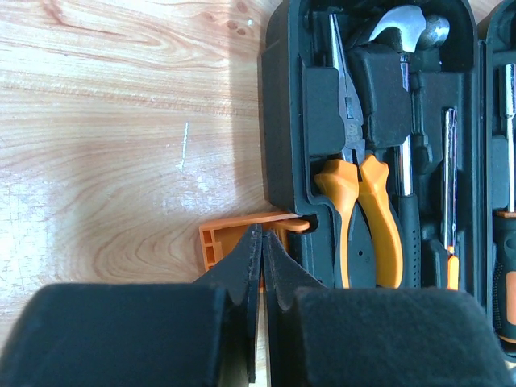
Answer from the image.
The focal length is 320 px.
Say the case at <452, 76> is blown rightward. Does it drift toward the middle or the edge of the image?
Answer: The edge
Is the part of the case at <452, 76> lost if only the left half of the frame is kept?
Answer: Yes
